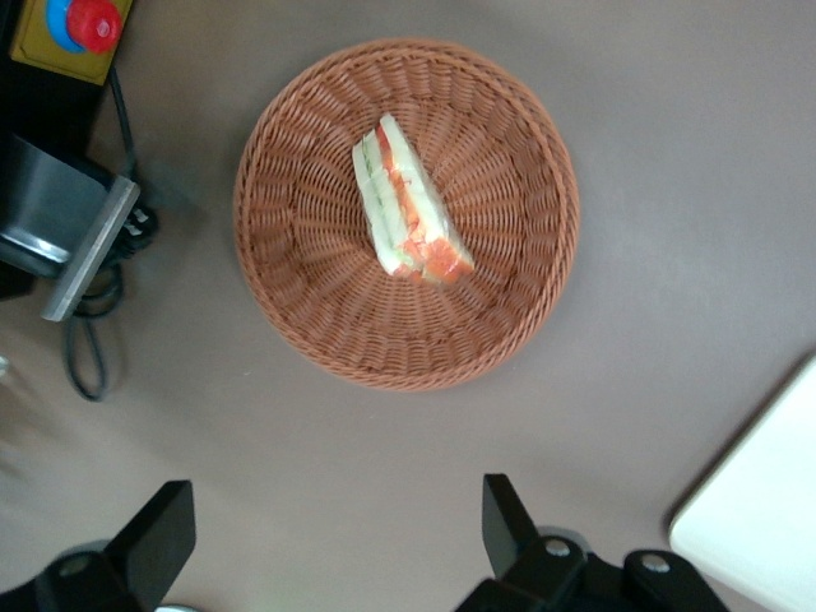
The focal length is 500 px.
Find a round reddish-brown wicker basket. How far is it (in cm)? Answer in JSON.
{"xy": [409, 349], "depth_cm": 47.2}
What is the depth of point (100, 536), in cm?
59.5
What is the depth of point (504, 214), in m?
0.45
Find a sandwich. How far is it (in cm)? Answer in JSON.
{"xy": [406, 204], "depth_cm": 36.4}
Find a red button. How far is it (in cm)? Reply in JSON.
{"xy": [97, 26], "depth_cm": 38.7}
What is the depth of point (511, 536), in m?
0.11
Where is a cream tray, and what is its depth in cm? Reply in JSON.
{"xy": [765, 511], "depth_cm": 50.7}
